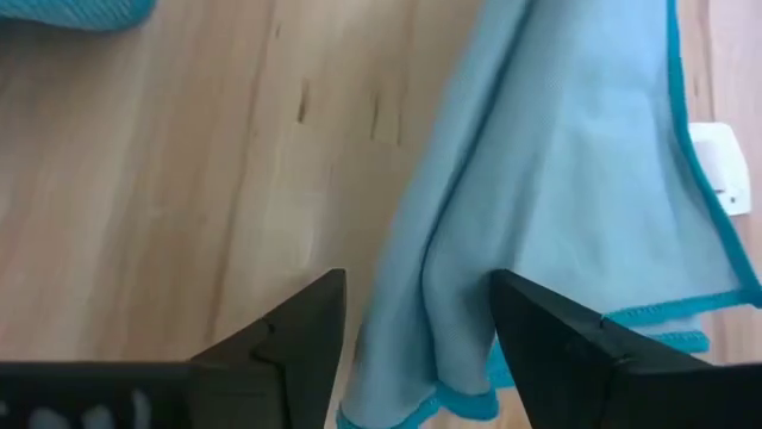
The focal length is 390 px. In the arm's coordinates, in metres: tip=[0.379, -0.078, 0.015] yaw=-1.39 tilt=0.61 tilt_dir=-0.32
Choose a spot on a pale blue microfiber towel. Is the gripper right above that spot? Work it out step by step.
Pale blue microfiber towel: at (562, 196)
Where the gripper would land: (413, 282)
Offset right in the image ≈ 0.075 m
Offset up in the image ≈ 0.035 m
Image right, in the arm's axes = (cos(yaw), sin(yaw)) = (cos(-1.39), sin(-1.39)) = (0.180, -0.984)
Image up, in the arm's axes = (-sin(yaw), cos(yaw)) = (0.984, 0.180)
Move = offset right × image right + offset up × image up = 0.075 × (0.180, -0.984) + 0.035 × (0.984, 0.180) = (0.048, -0.067) m
Target = tip + move = (0.379, -0.078) + (0.048, -0.067) = (0.427, -0.145) m
Length of the move = √(0.048² + (-0.067)²) = 0.082 m
Lined up (within 0.02 m)? 0.082 ≥ 0.02, so no
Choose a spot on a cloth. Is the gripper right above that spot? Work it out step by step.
Cloth: at (67, 17)
Where the gripper would land: (413, 282)
Offset right in the image ≈ -0.098 m
Offset up in the image ≈ 0.073 m
Image right, in the arm's axes = (cos(yaw), sin(yaw)) = (cos(-1.39), sin(-1.39)) = (0.180, -0.984)
Image up, in the arm's axes = (-sin(yaw), cos(yaw)) = (0.984, 0.180)
Move = offset right × image right + offset up × image up = -0.098 × (0.180, -0.984) + 0.073 × (0.984, 0.180) = (0.054, 0.110) m
Target = tip + move = (0.379, -0.078) + (0.054, 0.110) = (0.433, 0.032) m
Length of the move = √(0.054² + 0.110²) = 0.123 m
Lined up (within 0.02 m)? 0.123 ≥ 0.02, so no
